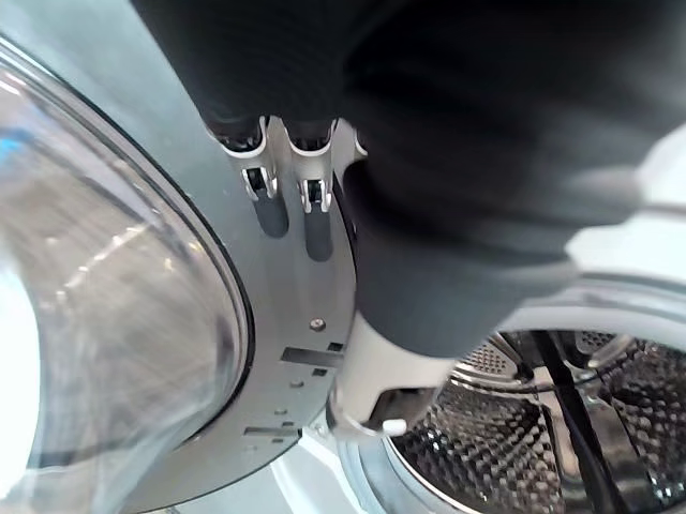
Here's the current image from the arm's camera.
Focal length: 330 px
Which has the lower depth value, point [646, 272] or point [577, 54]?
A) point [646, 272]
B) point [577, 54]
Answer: B
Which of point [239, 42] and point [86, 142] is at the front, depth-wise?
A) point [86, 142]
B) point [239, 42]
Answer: B
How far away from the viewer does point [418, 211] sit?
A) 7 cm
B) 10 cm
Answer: A
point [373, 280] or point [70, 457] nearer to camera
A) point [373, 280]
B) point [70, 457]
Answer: A
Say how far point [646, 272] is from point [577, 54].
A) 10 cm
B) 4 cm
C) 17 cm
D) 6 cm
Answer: C
